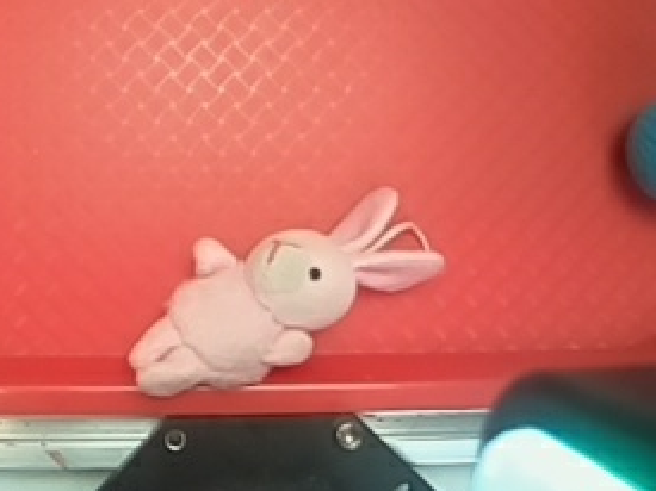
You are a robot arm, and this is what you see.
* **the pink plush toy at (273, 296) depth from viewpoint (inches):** 10.0
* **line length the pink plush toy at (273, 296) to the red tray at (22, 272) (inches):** 3.6
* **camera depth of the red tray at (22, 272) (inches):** 10.6
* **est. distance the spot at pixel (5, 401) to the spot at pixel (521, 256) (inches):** 7.5
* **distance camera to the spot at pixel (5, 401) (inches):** 10.2
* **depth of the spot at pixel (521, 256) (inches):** 11.8
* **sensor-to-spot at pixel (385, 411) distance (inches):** 11.2
